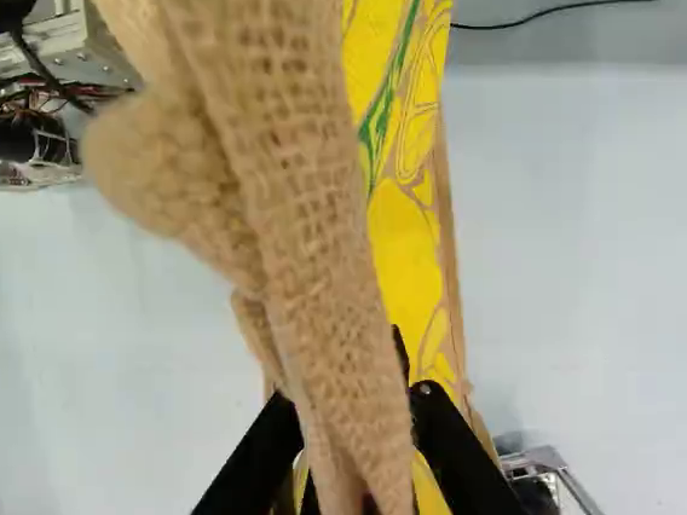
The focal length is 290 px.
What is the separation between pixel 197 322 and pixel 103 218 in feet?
1.009

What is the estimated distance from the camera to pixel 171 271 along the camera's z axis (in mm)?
657

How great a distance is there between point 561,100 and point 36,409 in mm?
1411

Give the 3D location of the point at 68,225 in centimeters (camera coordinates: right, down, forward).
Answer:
(-61.8, -7.1, 66.9)

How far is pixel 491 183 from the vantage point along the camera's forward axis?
1.879 ft

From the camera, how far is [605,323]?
1.893 ft

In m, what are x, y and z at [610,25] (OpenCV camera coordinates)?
(0.510, -0.445, 0.523)

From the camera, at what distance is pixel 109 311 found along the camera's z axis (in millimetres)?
683

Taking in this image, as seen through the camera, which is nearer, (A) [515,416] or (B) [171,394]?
(A) [515,416]

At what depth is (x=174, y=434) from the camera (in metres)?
0.703

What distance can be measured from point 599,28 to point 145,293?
3.546 feet

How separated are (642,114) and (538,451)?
2.347ft

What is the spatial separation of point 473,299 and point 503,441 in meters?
0.346

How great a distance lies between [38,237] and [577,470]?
4.463 feet

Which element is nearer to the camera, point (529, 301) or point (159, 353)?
point (529, 301)

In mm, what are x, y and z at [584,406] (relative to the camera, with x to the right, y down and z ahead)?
(538, 333, 597)

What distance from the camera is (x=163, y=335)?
2.220 feet

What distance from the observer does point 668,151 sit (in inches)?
21.04

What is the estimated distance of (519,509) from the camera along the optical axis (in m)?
0.077

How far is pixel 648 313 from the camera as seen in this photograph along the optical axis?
1.857ft

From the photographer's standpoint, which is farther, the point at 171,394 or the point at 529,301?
the point at 171,394
